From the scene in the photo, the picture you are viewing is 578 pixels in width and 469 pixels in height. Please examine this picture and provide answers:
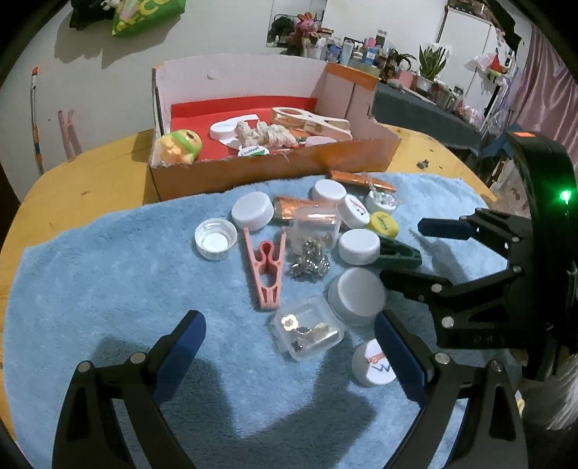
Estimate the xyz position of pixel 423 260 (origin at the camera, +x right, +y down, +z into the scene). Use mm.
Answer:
(124, 9, 179)

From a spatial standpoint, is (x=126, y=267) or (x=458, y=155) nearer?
(x=126, y=267)

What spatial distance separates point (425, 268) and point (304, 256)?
117 mm

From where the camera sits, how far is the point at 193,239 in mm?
154

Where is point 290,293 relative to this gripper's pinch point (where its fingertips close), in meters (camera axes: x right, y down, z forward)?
(0.001, -0.007, 0.012)

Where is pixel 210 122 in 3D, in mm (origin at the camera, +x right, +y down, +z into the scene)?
(-117, -188, 272)

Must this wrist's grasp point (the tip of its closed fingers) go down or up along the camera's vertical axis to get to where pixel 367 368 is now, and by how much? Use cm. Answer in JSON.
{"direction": "down", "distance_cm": 3.3}

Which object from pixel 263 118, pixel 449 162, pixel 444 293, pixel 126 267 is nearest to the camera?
pixel 444 293

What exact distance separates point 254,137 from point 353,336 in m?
0.224

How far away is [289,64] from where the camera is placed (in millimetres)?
267

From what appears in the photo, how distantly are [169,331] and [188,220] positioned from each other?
8.7cm

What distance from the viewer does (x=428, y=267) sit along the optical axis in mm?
175

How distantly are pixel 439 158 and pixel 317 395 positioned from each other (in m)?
0.505

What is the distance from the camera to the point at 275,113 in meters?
0.256

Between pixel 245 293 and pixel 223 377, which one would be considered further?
pixel 245 293

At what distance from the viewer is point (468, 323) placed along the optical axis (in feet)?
0.260

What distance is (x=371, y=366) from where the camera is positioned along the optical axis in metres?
0.109

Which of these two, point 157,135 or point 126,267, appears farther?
point 157,135

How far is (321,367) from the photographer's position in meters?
0.117

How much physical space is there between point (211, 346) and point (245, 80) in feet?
1.167

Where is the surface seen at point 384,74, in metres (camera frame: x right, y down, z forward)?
(0.500, -0.930, 0.809)

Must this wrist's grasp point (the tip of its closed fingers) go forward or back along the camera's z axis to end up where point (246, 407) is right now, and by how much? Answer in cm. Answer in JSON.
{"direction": "back", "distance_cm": 3.3}

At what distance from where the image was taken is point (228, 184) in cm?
18.0

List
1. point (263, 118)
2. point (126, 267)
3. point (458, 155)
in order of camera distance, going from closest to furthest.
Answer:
point (126, 267) < point (263, 118) < point (458, 155)

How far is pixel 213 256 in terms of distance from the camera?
14.3 cm

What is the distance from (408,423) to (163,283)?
190mm

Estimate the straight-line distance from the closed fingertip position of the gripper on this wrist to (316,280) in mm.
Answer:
31
